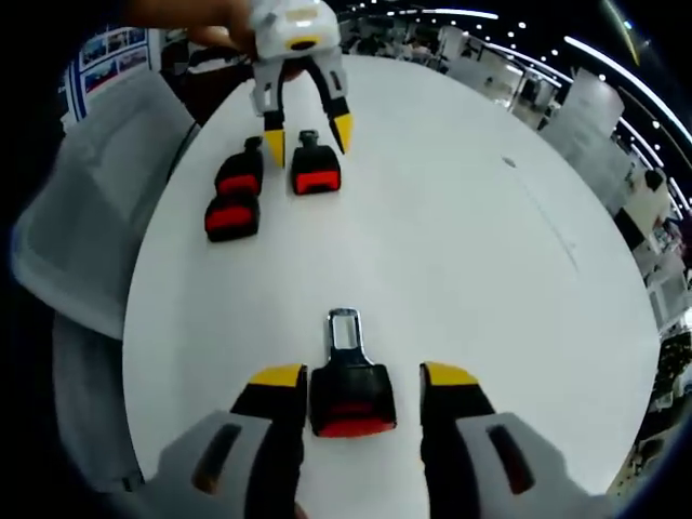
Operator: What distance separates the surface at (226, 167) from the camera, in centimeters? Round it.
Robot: 20 cm or so.
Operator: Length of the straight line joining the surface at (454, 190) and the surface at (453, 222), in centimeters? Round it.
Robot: I get 6 cm.
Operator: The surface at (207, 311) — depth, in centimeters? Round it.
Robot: The camera is 16 cm from the surface at (207, 311).
